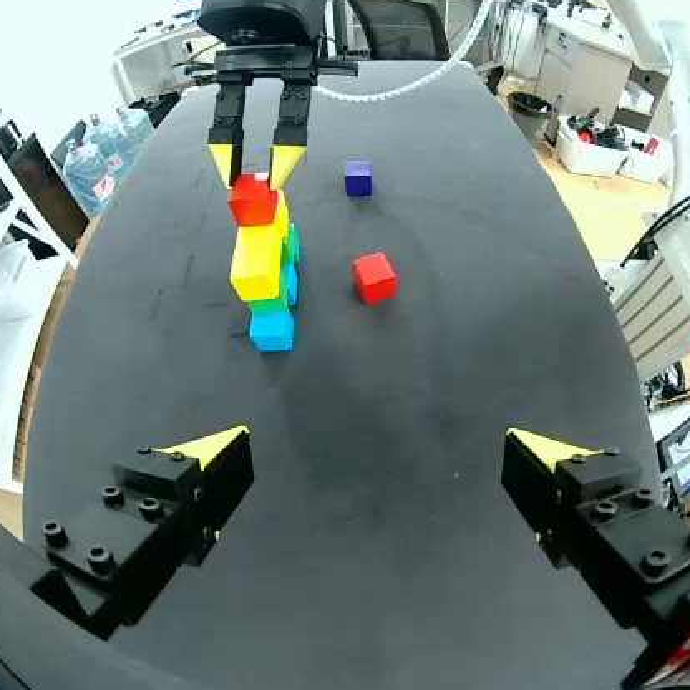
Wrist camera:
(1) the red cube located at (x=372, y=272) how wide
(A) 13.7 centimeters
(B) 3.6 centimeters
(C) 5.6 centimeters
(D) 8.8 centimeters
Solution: (B)
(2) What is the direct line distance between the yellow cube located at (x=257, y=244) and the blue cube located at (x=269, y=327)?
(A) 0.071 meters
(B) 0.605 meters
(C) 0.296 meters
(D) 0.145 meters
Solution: (A)
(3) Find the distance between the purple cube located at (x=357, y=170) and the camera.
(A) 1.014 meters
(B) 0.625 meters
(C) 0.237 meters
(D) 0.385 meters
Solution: (D)
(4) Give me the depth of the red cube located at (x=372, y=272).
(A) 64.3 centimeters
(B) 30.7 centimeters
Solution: (B)
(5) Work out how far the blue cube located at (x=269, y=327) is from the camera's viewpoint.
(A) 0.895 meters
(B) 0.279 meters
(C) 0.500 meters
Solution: (B)
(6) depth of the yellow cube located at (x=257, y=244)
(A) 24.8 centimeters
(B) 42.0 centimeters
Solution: (A)
